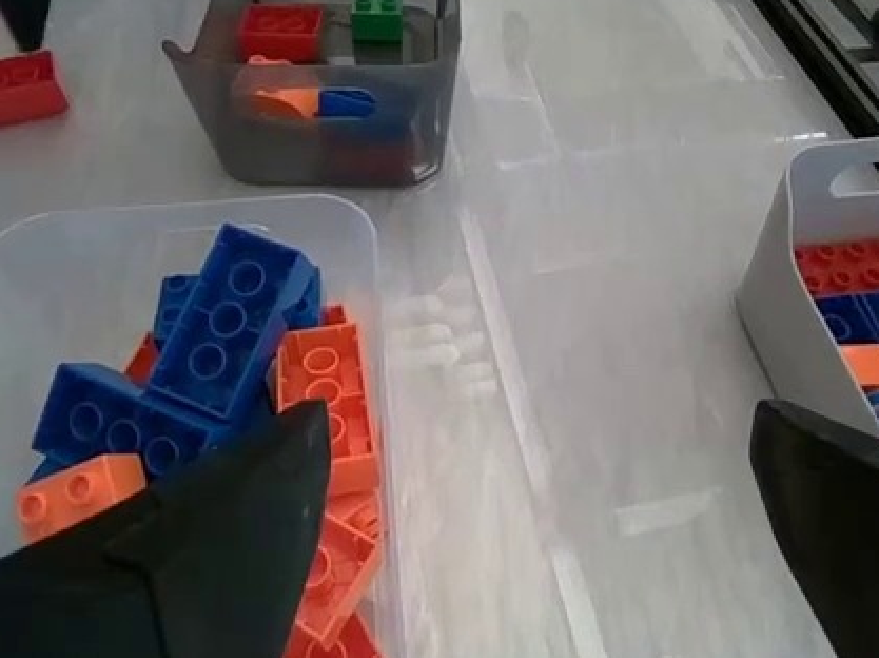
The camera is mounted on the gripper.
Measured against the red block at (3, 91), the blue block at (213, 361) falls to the right in the image.
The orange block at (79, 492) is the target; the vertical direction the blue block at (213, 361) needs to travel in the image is down.
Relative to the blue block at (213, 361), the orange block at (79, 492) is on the left in the image.
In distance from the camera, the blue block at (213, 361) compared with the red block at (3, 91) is closer.
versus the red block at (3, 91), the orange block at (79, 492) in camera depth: closer
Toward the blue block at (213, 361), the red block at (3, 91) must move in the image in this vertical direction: down.
